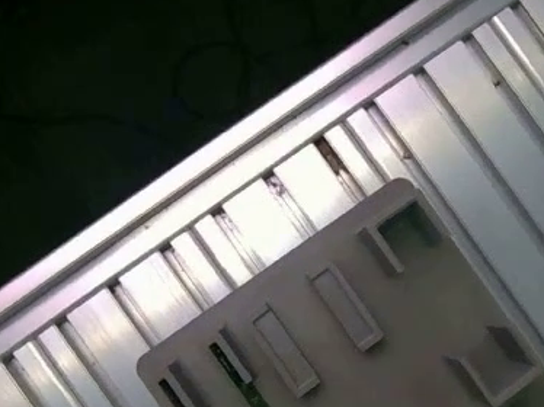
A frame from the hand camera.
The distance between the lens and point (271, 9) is one hundred twenty-six centimetres.
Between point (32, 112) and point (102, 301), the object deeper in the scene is point (32, 112).
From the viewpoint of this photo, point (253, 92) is one hundred twenty-three centimetres away.
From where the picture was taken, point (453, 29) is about thirty-eight centimetres away.
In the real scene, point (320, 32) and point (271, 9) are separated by eleven centimetres, point to point.
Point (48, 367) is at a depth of thirty-six centimetres.
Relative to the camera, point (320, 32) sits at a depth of one hundred twenty-four centimetres.
